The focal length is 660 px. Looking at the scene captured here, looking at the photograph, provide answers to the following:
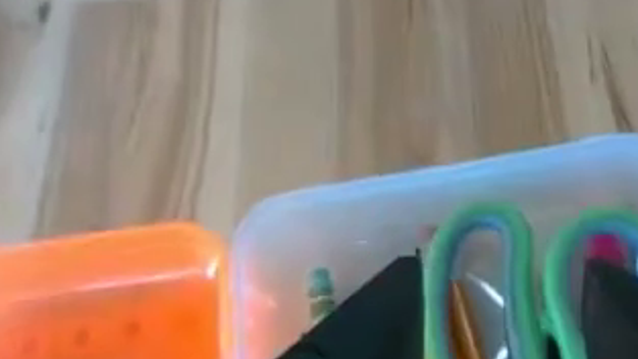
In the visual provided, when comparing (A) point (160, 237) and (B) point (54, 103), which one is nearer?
(A) point (160, 237)

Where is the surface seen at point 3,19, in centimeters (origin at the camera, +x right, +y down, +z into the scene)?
(-13.3, -6.9, 31.7)

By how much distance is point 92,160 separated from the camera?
271mm

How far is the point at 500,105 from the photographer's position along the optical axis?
23.2 centimetres

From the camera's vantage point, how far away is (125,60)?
0.288 meters

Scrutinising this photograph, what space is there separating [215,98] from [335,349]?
0.204 meters

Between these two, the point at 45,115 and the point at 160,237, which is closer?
the point at 160,237

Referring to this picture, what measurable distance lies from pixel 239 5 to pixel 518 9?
115mm

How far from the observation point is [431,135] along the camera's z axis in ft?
0.769

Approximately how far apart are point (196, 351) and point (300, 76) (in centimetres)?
10.7

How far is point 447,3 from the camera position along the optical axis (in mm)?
257

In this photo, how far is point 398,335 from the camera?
0.257ft

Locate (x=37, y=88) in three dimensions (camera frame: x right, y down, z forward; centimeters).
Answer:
(-11.1, -3.7, 29.4)

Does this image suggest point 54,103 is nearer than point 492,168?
No

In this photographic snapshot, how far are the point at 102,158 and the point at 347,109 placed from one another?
9.5cm

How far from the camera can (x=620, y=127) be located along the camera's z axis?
0.703ft

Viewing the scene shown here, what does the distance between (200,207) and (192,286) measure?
1.16 inches

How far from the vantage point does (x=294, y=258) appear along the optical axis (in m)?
0.229

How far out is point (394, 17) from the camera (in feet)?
0.856

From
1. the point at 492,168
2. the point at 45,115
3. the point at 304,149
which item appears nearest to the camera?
the point at 492,168

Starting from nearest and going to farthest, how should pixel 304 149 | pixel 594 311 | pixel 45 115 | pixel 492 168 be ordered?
pixel 594 311, pixel 492 168, pixel 304 149, pixel 45 115

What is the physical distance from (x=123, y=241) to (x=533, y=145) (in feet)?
0.486

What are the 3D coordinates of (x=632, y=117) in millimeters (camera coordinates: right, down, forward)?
(109, -22, 215)
